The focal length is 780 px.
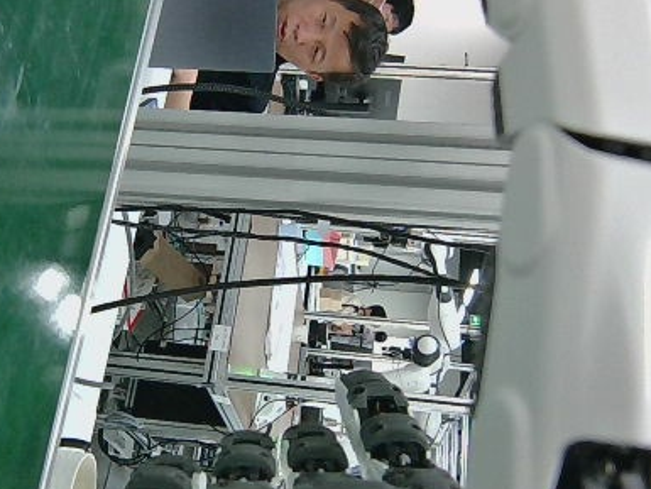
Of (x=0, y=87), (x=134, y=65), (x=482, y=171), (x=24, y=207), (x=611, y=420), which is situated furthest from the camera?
(x=482, y=171)

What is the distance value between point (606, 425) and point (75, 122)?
261 mm

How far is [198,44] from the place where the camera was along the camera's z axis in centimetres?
122.5

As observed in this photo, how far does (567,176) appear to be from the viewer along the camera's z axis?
2.98 inches

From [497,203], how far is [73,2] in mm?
299

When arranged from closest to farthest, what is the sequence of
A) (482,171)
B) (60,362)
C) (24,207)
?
(24,207) → (60,362) → (482,171)

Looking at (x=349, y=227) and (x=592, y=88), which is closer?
(x=592, y=88)

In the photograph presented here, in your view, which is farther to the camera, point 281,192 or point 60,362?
point 281,192

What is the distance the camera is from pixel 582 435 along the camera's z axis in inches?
2.72

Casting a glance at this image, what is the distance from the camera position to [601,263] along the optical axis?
0.072 metres

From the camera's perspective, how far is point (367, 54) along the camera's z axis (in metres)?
1.701

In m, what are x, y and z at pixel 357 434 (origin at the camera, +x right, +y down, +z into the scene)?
(0.008, 0.048, 0.198)

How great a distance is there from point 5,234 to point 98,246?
3.54 inches

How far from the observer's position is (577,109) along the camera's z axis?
0.253 ft

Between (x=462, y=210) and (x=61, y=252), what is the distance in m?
0.281

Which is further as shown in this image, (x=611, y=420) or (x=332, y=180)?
(x=332, y=180)

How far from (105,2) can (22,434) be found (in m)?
0.175

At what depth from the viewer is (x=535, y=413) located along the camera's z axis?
71 millimetres

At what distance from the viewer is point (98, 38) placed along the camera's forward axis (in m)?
0.312

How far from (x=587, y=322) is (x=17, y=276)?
219 mm

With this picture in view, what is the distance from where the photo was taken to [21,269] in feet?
0.828

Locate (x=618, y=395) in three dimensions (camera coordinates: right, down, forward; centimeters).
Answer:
(2.5, 1.3, 6.9)

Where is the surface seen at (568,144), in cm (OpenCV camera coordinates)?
(2.3, -0.9, 7.6)
